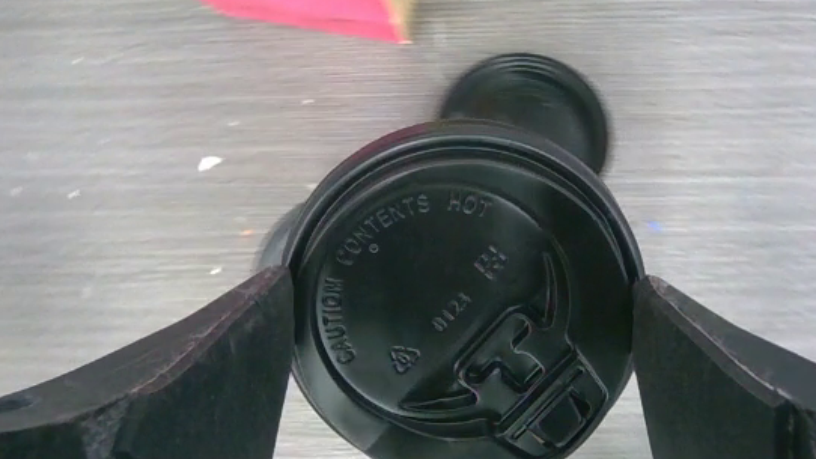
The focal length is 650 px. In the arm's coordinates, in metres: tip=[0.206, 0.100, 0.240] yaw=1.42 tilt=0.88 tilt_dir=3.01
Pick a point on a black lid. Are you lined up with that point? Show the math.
Black lid: at (464, 255)
Spot straight below the gripper: (463, 289)
Error right in the image ≈ 0.001 m
Error up in the image ≈ 0.008 m
Image right, in the arm's axes = (cos(yaw), sin(yaw)) = (cos(1.42), sin(1.42)) = (0.150, 0.989)
Image up, in the arm's axes = (-sin(yaw), cos(yaw)) = (-0.989, 0.150)
Move = error right · image right + error up · image up = 0.001 · (0.150, 0.989) + 0.008 · (-0.989, 0.150) = (-0.008, 0.002) m
Goal = tip + move = (0.206, 0.100) + (-0.008, 0.002) = (0.198, 0.102) m
Length of the move = √((-0.008)² + 0.002²) = 0.008 m
Lined up (within 0.02 m)? 0.008 < 0.02, so yes
